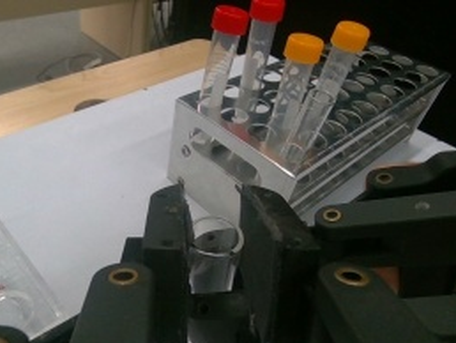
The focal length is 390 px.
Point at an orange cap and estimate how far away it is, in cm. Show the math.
Location: (350, 34)
Endpoints: (334, 30), (364, 41)
Size in the image = sqrt((364 - 334)^2 + (41 - 30)^2) = 32 px
Physical size ≈ 2.0 cm
Distance = focal length * physical size / size in the image = 390 * 2.0 / 32 = 24.4 cm
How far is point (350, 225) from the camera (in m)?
0.113
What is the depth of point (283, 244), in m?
0.076
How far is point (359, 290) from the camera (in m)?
0.066
